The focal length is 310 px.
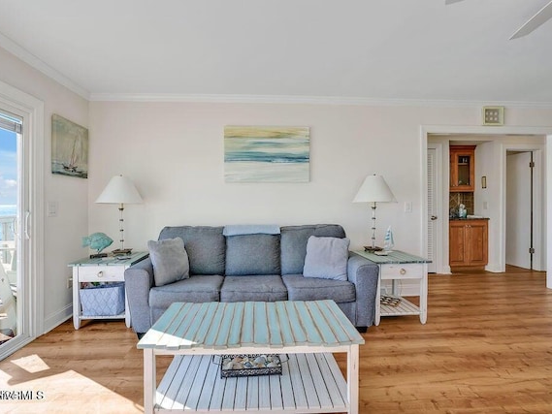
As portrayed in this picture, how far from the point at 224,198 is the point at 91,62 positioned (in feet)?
5.61

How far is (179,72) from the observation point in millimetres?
2717

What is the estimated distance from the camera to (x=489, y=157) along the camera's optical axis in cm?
507

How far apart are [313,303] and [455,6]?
2.02 meters

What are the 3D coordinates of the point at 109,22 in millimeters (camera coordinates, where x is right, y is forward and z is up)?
(-1099, 1972, 1211)

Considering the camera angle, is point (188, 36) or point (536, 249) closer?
point (188, 36)

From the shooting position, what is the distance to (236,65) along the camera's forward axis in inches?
103

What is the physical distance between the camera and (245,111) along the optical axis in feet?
11.0

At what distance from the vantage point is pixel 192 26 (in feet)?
6.67

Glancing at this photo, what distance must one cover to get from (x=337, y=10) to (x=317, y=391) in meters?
2.16

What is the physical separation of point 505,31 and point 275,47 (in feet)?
5.24

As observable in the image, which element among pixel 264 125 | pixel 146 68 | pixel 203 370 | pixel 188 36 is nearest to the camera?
pixel 203 370

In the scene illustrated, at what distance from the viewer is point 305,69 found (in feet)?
8.87

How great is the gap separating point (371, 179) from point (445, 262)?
2.66m

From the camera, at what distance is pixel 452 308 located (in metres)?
3.24

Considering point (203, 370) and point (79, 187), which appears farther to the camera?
point (79, 187)

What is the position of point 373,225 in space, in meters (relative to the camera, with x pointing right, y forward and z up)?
(1.07, 3.43, -0.20)

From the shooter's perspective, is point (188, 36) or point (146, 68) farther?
point (146, 68)

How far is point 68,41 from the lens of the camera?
7.18ft

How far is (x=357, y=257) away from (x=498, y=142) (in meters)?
3.74

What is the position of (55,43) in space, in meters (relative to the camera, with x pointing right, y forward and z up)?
(-1.63, 2.21, 1.22)

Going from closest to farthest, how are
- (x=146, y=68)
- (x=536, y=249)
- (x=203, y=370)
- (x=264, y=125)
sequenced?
1. (x=203, y=370)
2. (x=146, y=68)
3. (x=264, y=125)
4. (x=536, y=249)

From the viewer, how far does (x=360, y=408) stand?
5.44 ft
